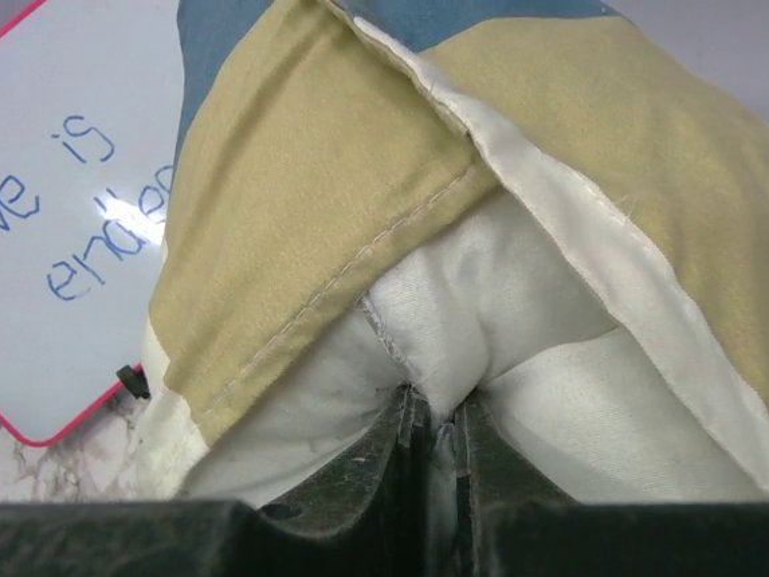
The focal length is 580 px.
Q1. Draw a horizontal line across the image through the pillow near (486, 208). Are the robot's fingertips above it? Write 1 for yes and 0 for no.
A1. 0.

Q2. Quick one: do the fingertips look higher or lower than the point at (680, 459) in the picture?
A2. Higher.

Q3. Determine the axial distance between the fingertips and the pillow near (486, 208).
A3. 0.5 in.

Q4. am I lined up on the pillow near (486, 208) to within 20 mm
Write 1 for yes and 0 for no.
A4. 0

